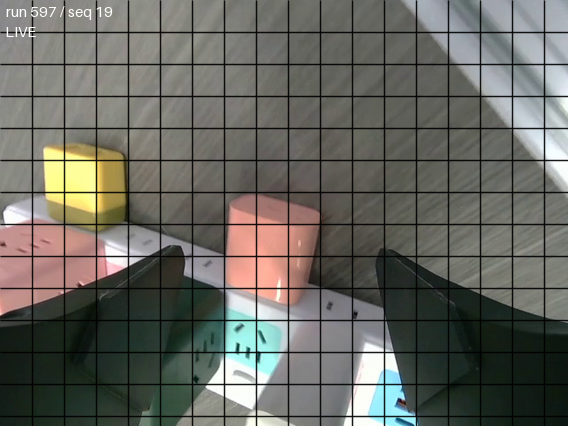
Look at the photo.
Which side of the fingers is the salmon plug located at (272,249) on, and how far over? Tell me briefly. 0.3 cm to the left, roughly.
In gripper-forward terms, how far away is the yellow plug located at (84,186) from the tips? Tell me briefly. 5.3 cm ahead.
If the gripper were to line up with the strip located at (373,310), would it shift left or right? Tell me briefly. Going by the photo, right.
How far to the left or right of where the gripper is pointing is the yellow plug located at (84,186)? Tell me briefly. 11.0 cm to the left.
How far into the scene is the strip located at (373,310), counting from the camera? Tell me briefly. Approximately 17.2 cm.
